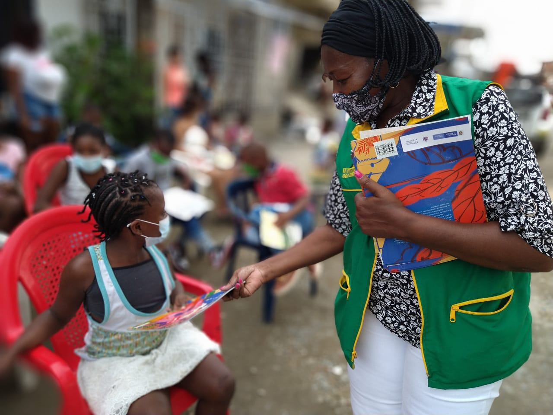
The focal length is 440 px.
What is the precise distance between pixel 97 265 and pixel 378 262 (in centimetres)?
101

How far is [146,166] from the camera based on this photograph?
161 inches

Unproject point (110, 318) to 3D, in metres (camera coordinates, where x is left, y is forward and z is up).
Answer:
(0.62, 1.66, -0.41)

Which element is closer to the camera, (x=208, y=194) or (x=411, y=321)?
(x=411, y=321)

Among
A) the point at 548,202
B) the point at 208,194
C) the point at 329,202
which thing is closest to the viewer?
the point at 548,202

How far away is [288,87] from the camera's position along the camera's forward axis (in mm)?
16812

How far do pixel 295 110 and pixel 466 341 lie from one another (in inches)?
561

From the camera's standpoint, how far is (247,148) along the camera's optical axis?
12.9 ft

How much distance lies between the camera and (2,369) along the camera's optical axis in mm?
1370

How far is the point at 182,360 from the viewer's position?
70.1 inches

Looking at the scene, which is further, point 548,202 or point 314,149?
point 314,149

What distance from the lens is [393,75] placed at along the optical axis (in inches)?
47.8

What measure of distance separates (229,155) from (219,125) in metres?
1.72

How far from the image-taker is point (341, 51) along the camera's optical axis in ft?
3.98

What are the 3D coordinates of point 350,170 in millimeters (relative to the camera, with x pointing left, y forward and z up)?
(-221, 1331, 111)

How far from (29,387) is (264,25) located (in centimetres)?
1176

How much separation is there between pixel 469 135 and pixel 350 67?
1.20 feet

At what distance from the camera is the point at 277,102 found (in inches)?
523

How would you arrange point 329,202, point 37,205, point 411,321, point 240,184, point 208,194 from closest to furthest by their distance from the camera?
point 411,321 → point 329,202 → point 37,205 → point 240,184 → point 208,194

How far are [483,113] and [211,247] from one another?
344cm

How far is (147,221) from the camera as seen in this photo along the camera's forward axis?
169 centimetres

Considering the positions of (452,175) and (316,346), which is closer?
(452,175)

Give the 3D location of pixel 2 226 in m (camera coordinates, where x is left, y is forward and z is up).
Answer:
(1.92, 3.12, -0.13)
